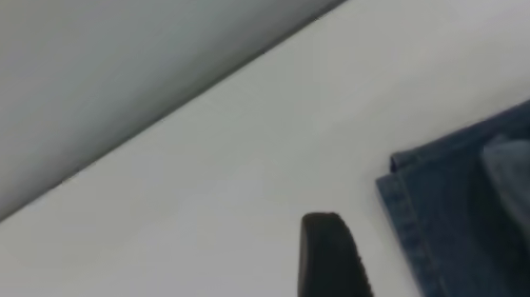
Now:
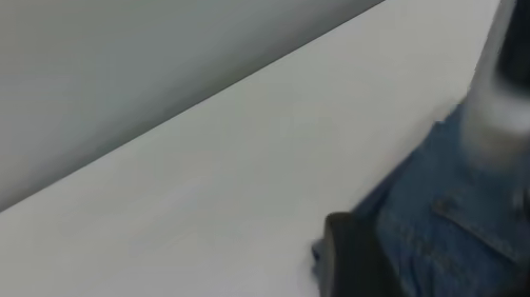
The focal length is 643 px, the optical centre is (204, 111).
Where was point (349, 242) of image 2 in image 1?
on the gripper
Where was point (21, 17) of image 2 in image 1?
out of view
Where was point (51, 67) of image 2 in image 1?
[32, 20]
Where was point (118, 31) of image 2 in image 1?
out of view
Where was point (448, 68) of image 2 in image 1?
out of view
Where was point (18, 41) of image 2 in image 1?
out of view
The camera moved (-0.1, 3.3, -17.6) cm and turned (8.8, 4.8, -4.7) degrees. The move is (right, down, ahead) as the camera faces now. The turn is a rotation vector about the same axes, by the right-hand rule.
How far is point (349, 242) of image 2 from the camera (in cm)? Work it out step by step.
Same point in image 1: it moves with the camera, so can't triangulate
Depth by eye ~ 11.3 cm
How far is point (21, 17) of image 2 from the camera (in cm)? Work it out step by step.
Same point in image 1: out of view, so can't triangulate
Depth by eye ~ 50.2 cm
